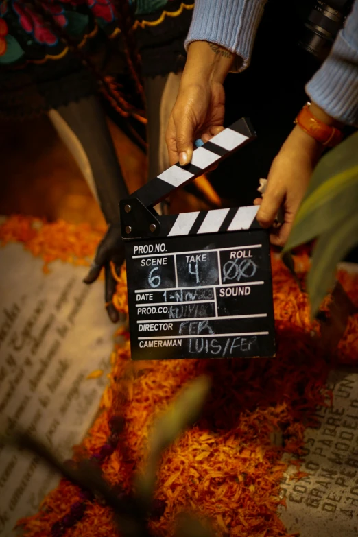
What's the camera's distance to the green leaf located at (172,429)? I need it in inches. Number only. 20.7
